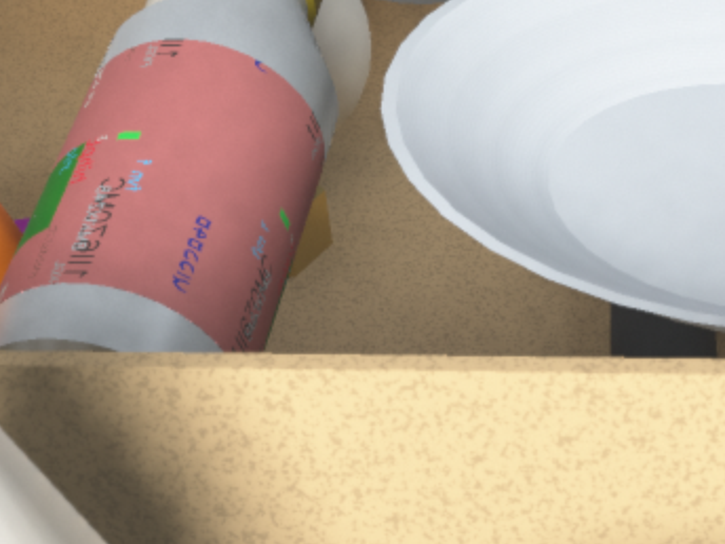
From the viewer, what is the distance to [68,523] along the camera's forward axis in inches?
11.06

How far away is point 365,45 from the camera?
24.85 inches

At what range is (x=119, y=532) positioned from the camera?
14.41 inches

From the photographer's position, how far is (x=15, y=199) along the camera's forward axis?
649 mm

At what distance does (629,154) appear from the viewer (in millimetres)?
470
